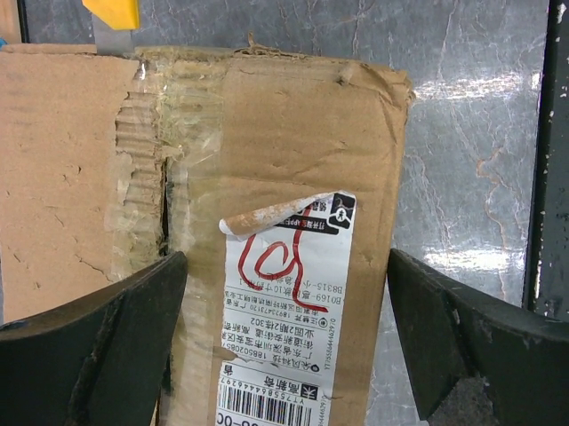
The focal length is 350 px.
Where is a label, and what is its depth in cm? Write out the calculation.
Pixel: (287, 271)
Edge pixels: (224, 305), (342, 312)
Apparent span = √((342 - 224)² + (312 - 305)²) = 118 px
Physical span ≈ 4.8 cm
Distance from the camera = focal length × physical span / apparent span = 350 × 4.8 / 118 = 14.2 cm
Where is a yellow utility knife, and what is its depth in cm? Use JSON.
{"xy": [116, 17], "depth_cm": 13.2}
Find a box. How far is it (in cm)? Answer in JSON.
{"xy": [269, 148], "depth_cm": 12.7}
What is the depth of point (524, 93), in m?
0.267
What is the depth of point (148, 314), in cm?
10.9
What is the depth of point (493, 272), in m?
0.291
